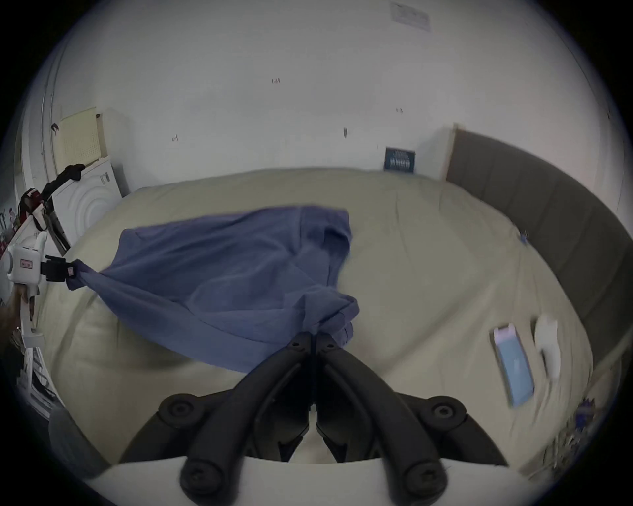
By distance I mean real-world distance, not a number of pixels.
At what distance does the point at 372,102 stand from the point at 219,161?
33.89 inches

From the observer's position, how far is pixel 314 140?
82.7cm

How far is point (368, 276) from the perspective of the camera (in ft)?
0.973

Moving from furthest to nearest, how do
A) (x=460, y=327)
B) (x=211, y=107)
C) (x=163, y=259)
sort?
(x=211, y=107) > (x=163, y=259) > (x=460, y=327)

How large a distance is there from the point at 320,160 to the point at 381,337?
0.901 m

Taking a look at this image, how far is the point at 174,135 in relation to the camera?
741mm

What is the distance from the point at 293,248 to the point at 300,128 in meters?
0.793

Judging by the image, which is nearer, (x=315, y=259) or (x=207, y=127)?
(x=315, y=259)

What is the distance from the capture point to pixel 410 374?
174 mm

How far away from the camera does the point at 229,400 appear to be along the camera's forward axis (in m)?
0.047

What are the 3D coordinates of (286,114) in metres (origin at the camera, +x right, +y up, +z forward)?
(-0.144, 0.673, 0.743)

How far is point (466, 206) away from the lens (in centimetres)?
51.3

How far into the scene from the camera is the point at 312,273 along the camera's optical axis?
253mm

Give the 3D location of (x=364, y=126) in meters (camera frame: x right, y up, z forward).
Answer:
(0.237, 0.629, 0.775)

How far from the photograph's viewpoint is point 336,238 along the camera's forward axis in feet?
1.009

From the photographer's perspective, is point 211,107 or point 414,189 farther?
point 211,107

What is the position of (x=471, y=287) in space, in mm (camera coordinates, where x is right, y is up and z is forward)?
(281, -62, 260)

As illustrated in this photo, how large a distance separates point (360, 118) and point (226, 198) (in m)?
0.728

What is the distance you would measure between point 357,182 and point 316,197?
217mm

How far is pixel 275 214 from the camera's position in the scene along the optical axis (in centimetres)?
33.1

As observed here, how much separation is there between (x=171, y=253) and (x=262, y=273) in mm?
182

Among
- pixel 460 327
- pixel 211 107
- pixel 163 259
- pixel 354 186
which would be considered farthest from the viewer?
pixel 211 107

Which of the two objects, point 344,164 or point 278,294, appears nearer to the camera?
point 278,294
